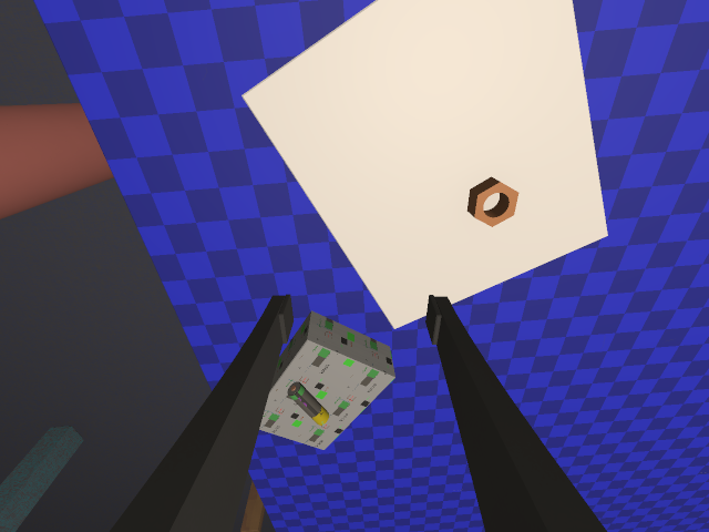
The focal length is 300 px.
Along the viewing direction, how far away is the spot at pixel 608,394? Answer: Approximately 367 millimeters
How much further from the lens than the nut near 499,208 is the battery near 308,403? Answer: Approximately 74 millimeters
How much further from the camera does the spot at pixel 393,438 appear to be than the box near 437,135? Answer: Approximately 214 millimeters
